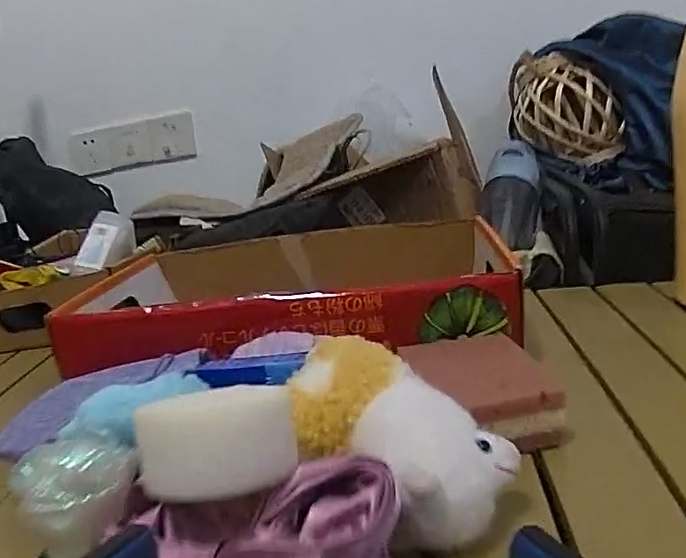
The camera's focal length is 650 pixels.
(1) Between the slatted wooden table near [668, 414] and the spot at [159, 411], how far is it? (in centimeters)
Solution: 27.6 cm.
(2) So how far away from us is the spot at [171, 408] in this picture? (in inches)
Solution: 8.8 in.
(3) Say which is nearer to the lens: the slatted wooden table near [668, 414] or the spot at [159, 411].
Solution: The spot at [159, 411].
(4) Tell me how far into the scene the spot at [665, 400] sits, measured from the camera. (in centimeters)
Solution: 35.0 cm.
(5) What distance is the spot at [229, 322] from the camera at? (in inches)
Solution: 16.4 in.
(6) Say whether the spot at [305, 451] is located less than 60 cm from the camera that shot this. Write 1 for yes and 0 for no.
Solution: 1
